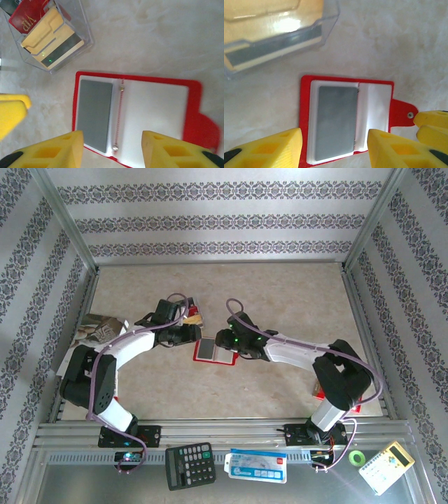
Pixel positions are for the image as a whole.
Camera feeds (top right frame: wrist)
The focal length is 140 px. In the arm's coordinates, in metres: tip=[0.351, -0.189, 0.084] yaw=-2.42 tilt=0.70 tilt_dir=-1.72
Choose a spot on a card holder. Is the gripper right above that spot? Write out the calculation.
Card holder: at (374, 108)
Going straight down, the gripper lands at: (301, 115)
Gap right in the picture ≈ 0.106 m
Gap up in the picture ≈ -0.002 m
Picture right, in the arm's axes = (cos(yaw), sin(yaw)) = (cos(-2.42), sin(-2.42)) = (-0.751, -0.661)
Picture up, in the arm's axes = (-sin(yaw), cos(yaw)) = (0.661, -0.751)
Move = gap right · picture right + gap up · picture up = 0.106 · (-0.751, -0.661) + (-0.002) · (0.661, -0.751) = (-0.081, -0.069) m
Goal = tip + move = (0.351, -0.189) + (-0.081, -0.069) = (0.270, -0.258) m
Distance to move = √((-0.081)² + (-0.069)²) = 0.106 m
Lined up (within 0.02 m)? 0.106 ≥ 0.02, so no
